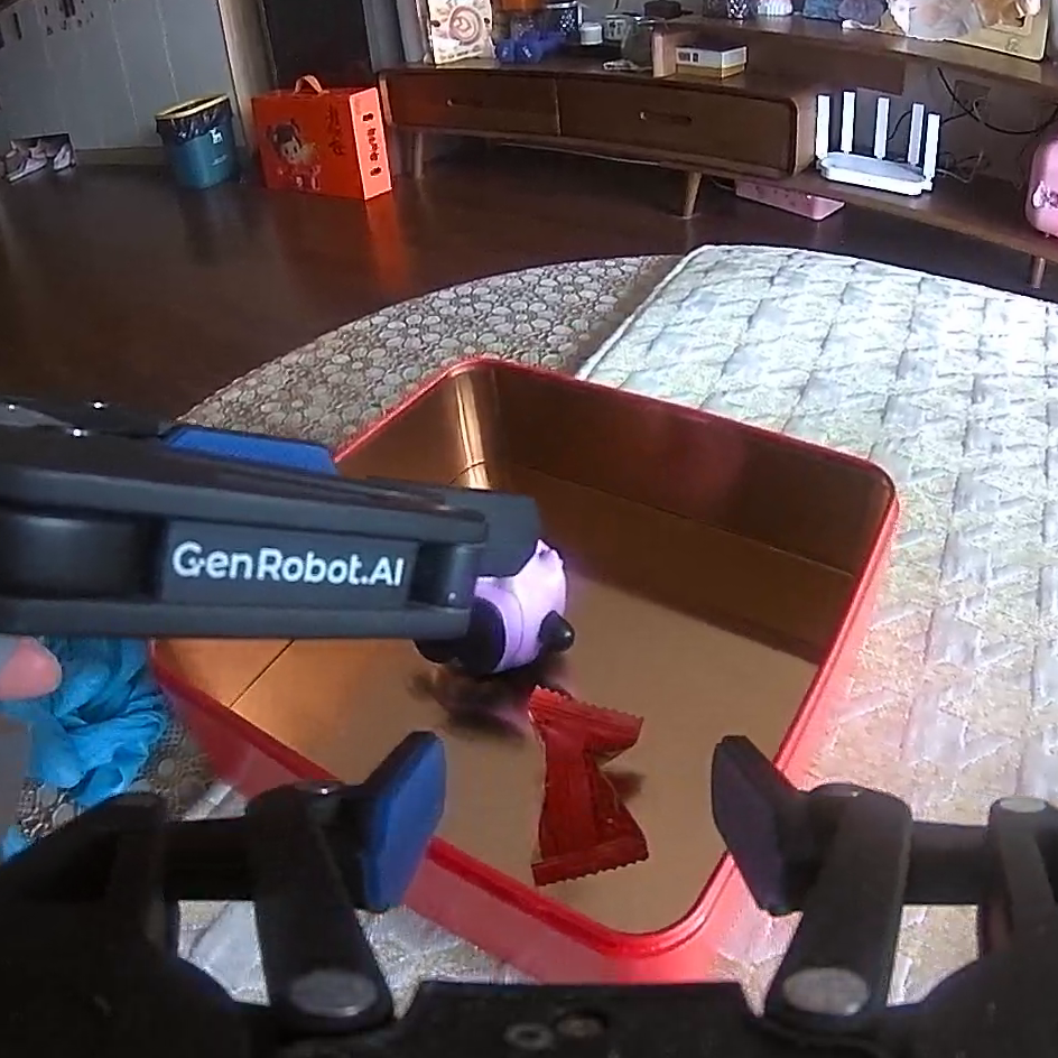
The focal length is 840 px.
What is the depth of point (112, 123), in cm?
276.5
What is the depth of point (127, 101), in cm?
262.1
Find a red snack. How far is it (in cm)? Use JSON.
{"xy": [590, 832], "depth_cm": 22.6}
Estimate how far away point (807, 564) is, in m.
0.310
